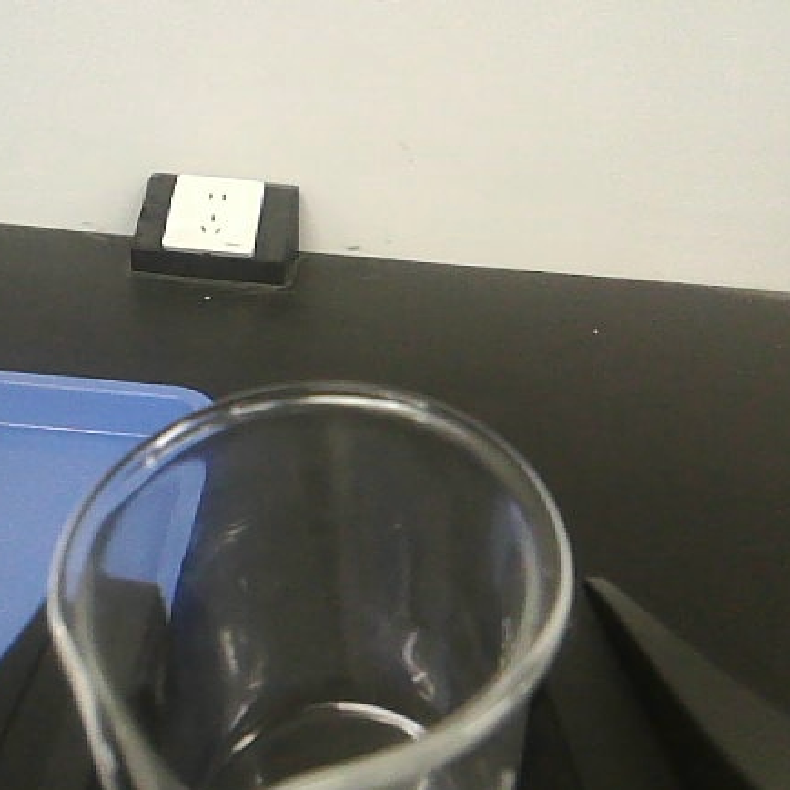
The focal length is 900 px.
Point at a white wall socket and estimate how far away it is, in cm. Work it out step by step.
Position in the image: (213, 213)
Opposite edges: (169, 211), (259, 220)
Apparent span = √((259 - 169)² + (220 - 211)²) = 90 px
Real span ≈ 8.7 cm
Distance = focal length · real span / apparent span = 900 · 8.7 / 90 = 87.0 cm
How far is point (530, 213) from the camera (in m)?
0.883
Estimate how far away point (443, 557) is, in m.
0.120
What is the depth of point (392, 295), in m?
0.839
